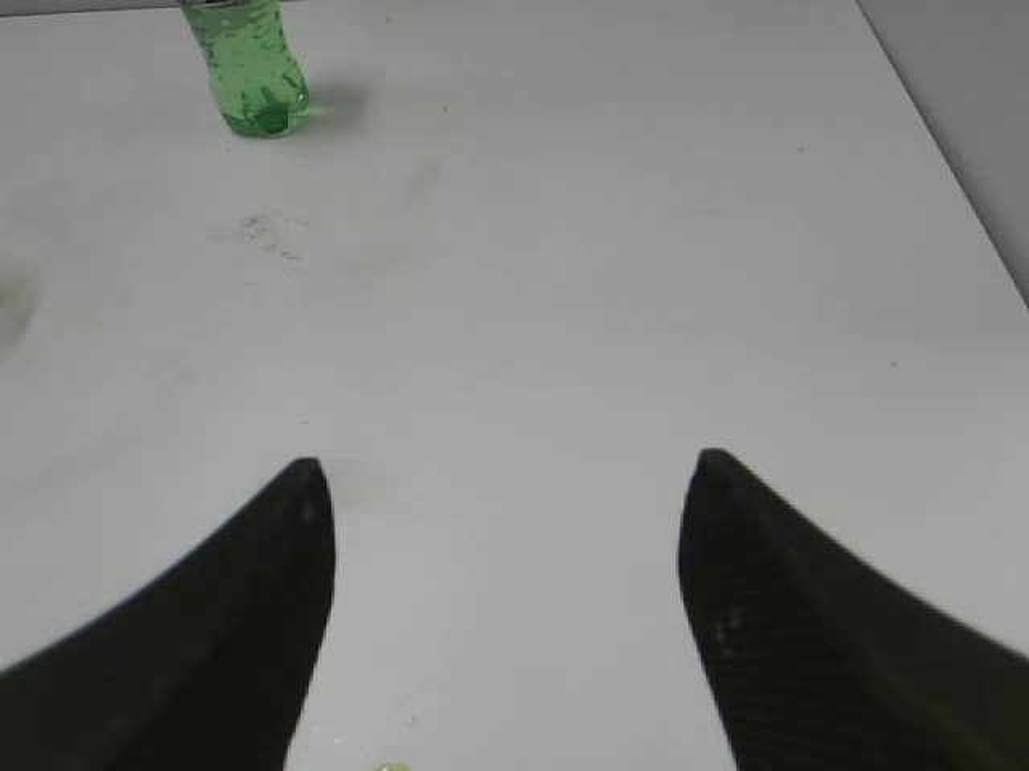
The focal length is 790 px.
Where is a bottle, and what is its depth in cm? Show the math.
Position in the image: (259, 87)
Edge pixels: (210, 74), (288, 49)
Apparent size = √((288 - 210)² + (74 - 49)²) = 82 px
Real size ≈ 5.1 cm
Distance from the camera = focal length × real size / apparent size = 790 × 5.1 / 82 = 49.1 cm
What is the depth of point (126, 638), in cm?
7.2
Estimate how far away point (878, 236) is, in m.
0.462
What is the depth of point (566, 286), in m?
0.446
